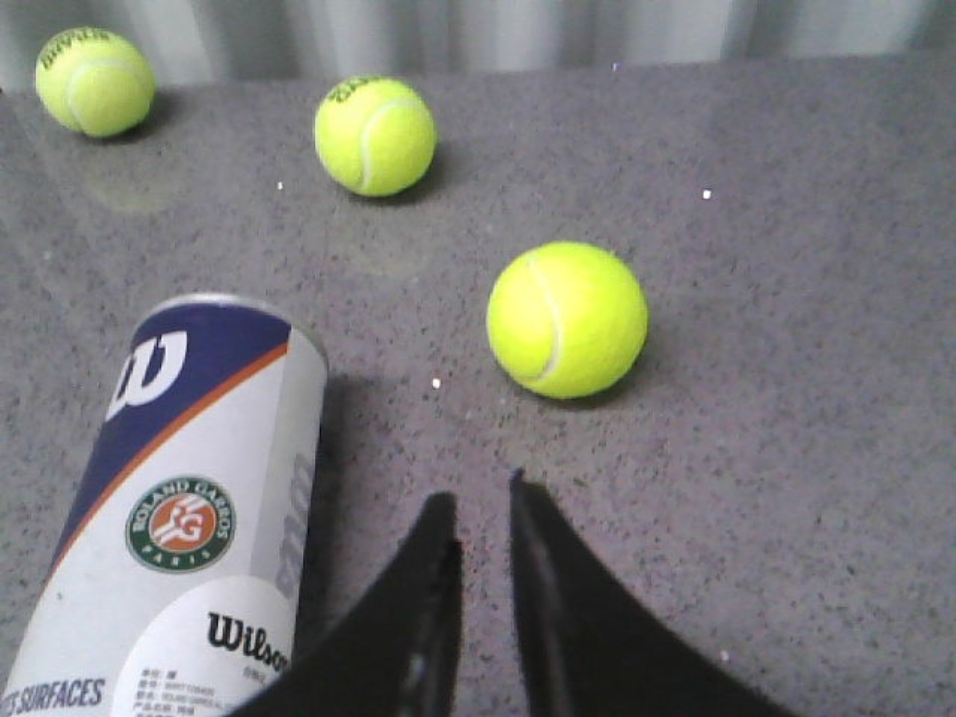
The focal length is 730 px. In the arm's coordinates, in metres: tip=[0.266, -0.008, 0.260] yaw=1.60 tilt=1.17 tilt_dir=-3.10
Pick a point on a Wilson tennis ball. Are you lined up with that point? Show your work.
Wilson tennis ball: pixel (94, 78)
Spot straight below the gripper: below the picture
Error right in the picture ≈ -0.235 m
Error up in the picture ≈ 0.372 m
Picture right, in the arm's axes = (cos(yaw), sin(yaw)) = (cos(1.60), sin(1.60)) = (-0.029, 1.000)
Picture up, in the arm's axes = (-sin(yaw), cos(yaw)) = (-1.000, -0.029)
Move = error right × picture right + error up × picture up = -0.235 × (-0.029, 1.000) + 0.372 × (-1.000, -0.029) = (-0.365, -0.246) m
Goal = tip + move = (0.266, -0.008) + (-0.365, -0.246) = (-0.099, -0.254) m
Distance to move = √((-0.365)² + (-0.246)²) = 0.440 m
Lined up (within 0.02 m)? 0.440 ≥ 0.02, so no
